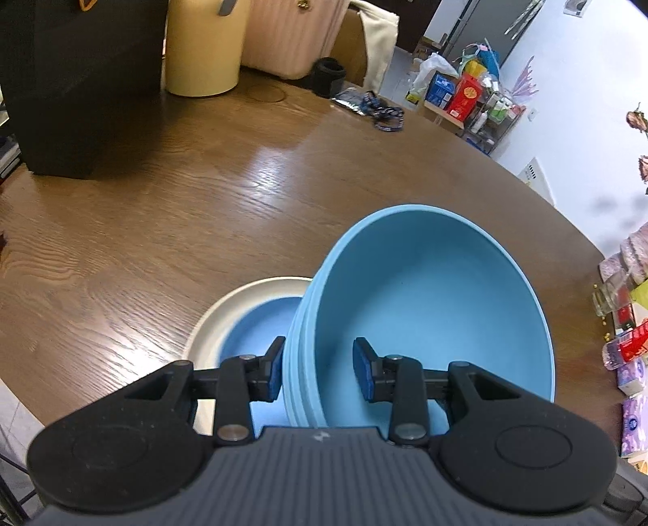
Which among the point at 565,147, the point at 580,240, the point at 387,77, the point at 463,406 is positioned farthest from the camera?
the point at 387,77

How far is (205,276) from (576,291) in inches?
26.47

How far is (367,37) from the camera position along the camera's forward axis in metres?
0.573

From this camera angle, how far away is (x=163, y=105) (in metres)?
0.388

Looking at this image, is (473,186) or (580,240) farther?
(580,240)

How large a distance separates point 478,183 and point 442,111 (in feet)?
4.673

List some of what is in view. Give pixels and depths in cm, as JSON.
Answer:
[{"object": "desk", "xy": [162, 227], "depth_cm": 28.6}, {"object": "blue dish", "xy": [259, 324], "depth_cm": 23.9}, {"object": "cream plate", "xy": [243, 297], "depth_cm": 25.5}]

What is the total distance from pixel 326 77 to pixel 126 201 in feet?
1.321

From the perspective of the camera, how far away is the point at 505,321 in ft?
0.512

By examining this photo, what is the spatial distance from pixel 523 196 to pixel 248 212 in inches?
24.05

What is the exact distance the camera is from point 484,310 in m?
0.166

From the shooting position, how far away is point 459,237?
0.513 ft

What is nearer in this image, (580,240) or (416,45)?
(580,240)

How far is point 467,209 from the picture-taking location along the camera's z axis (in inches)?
18.10

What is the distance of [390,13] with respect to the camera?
0.548 metres

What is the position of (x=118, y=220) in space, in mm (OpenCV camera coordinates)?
(-225, -54, 273)

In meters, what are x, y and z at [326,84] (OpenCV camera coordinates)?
(0.003, -0.344, 0.486)

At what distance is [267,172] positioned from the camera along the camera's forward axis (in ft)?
1.208
